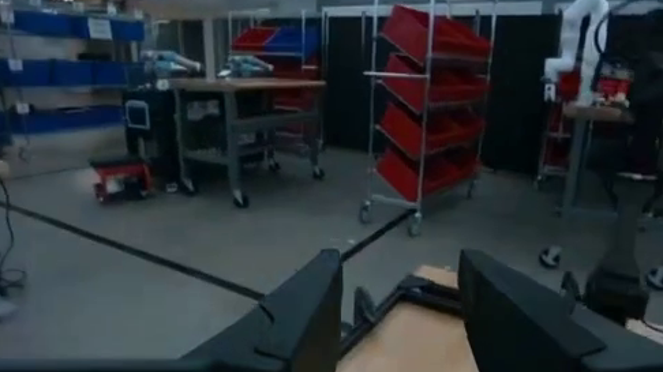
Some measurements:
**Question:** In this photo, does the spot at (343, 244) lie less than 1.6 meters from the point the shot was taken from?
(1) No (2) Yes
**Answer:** (1) No

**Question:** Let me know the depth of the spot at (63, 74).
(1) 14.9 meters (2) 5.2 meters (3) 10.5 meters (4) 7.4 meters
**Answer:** (2) 5.2 meters

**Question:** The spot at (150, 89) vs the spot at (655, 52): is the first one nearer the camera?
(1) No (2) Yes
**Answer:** (1) No

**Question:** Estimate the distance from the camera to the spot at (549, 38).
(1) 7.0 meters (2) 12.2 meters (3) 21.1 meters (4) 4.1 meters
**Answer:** (4) 4.1 meters

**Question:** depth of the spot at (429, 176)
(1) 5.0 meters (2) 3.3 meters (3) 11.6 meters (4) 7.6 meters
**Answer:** (2) 3.3 meters

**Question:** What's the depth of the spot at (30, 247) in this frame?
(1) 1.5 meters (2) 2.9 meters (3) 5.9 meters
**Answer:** (2) 2.9 meters

